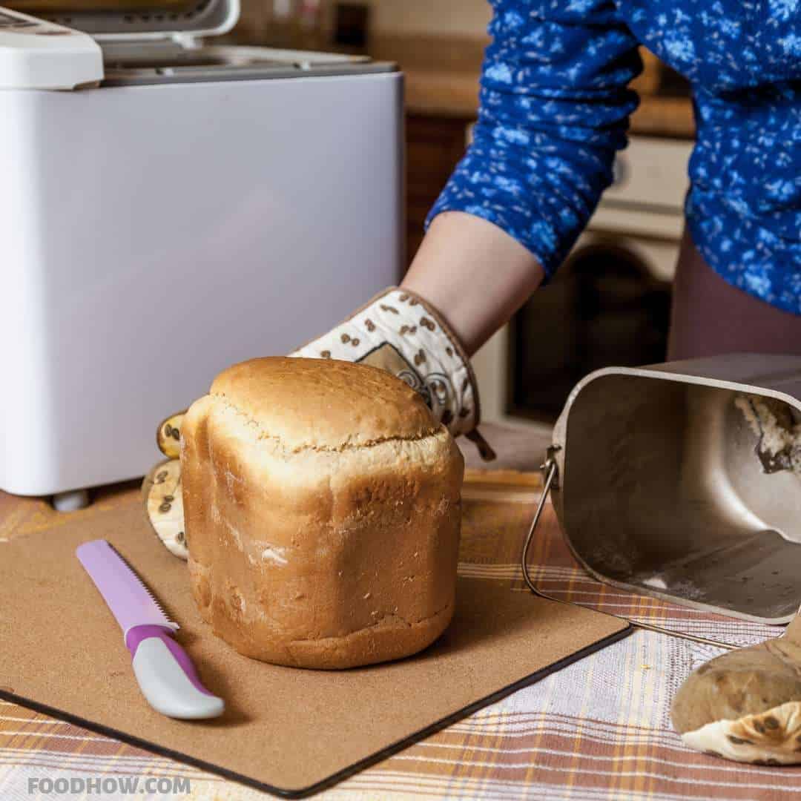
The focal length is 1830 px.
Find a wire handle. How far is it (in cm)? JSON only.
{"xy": [529, 537], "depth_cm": 92.1}
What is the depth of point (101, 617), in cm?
88.9
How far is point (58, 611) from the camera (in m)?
0.90
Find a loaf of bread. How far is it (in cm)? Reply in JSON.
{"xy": [320, 512], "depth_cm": 81.4}
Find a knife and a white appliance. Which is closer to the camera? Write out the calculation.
Knife: pixel (149, 638), depth ≈ 83.6 cm
White appliance: pixel (612, 228), depth ≈ 218.2 cm
Depths: 83.6 < 218.2
Closer: knife
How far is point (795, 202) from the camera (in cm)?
106.0
